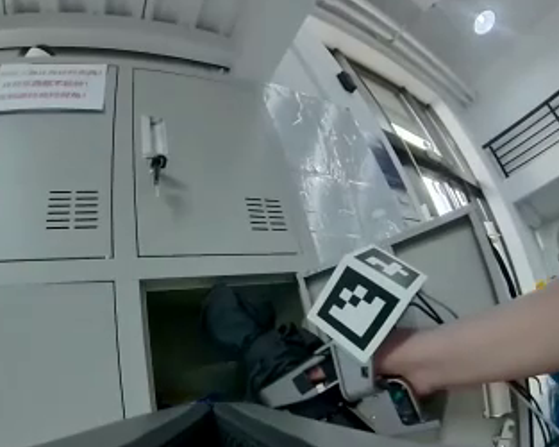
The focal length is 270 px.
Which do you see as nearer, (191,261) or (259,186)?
(191,261)

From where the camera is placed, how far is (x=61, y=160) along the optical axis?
30.2 cm

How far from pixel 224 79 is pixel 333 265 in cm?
47.5

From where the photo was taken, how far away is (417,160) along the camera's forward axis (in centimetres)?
324.8

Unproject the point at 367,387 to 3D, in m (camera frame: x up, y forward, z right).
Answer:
(-0.129, 0.200, 0.078)

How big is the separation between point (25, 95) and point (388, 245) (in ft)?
1.99

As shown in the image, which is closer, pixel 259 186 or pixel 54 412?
pixel 54 412

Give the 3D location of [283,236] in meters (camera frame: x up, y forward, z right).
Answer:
(-0.021, 0.441, 0.006)

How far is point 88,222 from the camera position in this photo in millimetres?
284

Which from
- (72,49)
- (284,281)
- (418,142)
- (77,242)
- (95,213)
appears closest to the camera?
(77,242)

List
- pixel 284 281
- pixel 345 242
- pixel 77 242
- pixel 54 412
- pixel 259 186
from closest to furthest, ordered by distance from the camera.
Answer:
1. pixel 54 412
2. pixel 77 242
3. pixel 284 281
4. pixel 259 186
5. pixel 345 242

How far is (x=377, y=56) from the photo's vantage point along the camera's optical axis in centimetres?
418.4

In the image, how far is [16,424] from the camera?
0.441 feet

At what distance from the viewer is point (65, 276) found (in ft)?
0.78

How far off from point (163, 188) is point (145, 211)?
5.0 cm

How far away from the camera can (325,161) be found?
2.385ft

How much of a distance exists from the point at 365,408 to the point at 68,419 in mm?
292

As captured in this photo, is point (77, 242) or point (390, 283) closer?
point (390, 283)

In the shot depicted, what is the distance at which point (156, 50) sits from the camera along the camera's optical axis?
4.056ft

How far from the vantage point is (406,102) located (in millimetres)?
4546

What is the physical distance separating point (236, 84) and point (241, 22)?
1.16 m

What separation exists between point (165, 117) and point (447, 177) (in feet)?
13.81

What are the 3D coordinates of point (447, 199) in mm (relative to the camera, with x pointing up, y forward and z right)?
(348, 3362, 2114)
